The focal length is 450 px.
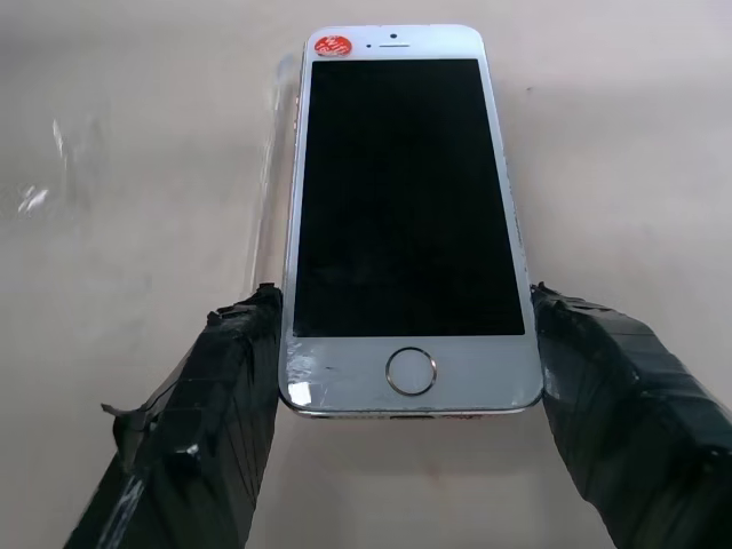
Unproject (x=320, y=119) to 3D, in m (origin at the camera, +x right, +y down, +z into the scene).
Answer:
(-0.011, -0.042, 0.123)

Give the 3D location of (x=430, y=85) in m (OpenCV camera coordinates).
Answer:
(0.020, -0.054, 0.128)

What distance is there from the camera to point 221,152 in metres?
0.16

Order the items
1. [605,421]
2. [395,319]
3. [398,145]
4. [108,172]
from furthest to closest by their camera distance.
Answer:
[108,172]
[398,145]
[395,319]
[605,421]

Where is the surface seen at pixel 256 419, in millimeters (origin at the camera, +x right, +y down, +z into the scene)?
(-18, 25, 78)

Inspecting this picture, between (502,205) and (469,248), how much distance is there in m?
0.02

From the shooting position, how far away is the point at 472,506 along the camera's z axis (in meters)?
0.10

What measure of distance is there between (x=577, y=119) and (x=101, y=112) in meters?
0.17

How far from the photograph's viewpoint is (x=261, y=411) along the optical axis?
80 millimetres

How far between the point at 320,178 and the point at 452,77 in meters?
0.05

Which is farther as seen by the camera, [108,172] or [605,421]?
[108,172]

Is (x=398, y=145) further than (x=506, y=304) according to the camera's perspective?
Yes

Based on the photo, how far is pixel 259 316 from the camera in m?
0.09

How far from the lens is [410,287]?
99mm

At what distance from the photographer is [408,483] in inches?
4.16

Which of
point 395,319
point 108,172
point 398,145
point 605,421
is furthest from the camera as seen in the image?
point 108,172

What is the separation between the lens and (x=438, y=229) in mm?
106

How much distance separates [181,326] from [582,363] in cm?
10.5

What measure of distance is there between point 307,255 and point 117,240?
77 mm

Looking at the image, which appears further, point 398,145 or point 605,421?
point 398,145

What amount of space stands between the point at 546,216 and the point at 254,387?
0.366ft

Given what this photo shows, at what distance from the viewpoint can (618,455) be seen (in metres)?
0.06

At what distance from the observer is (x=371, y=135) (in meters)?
0.12
